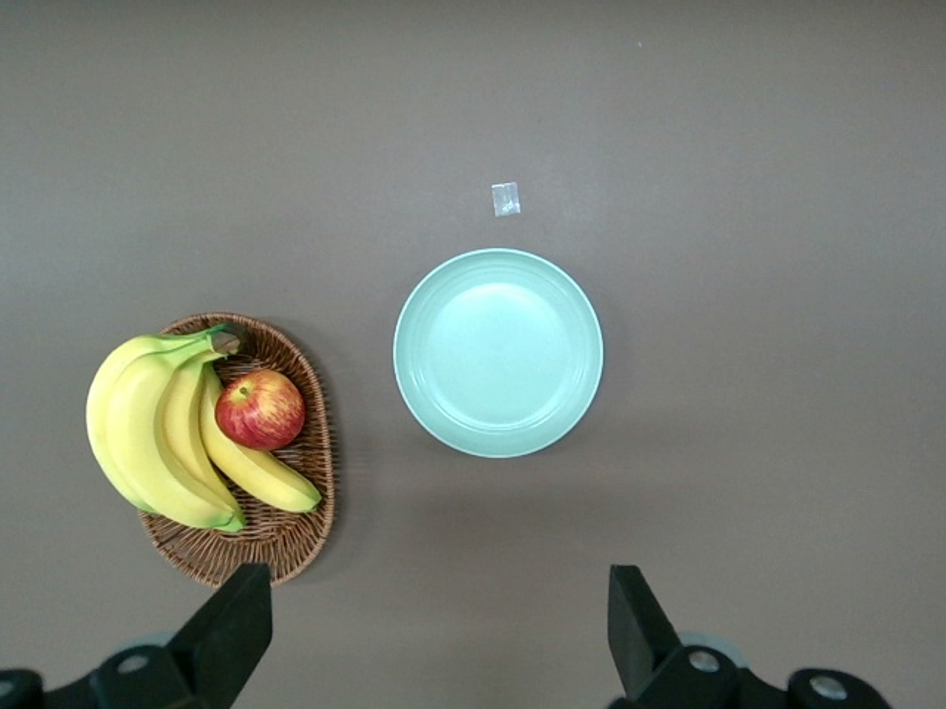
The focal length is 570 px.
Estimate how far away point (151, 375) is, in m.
0.48
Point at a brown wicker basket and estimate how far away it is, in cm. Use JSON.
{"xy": [287, 539], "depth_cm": 58.5}
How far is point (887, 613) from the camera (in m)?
0.56
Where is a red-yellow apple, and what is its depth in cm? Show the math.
Position in the image: (260, 406)
Endpoints: (223, 390), (301, 429)
Size in the image = sqrt((301 - 223)**2 + (429 - 390)**2) = 87 px
Physical size ~ 7.9 cm
Distance = focal length * physical size / size in the image = 570 * 7.9 / 87 = 51.8 cm
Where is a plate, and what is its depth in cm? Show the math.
Position in the image: (497, 336)
Endpoints: (393, 353), (602, 353)
Size in the image = 602 - 393 = 209 px
Physical size ~ 19.6 cm
Distance = focal length * physical size / size in the image = 570 * 19.6 / 209 = 53.5 cm
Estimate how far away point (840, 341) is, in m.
0.54
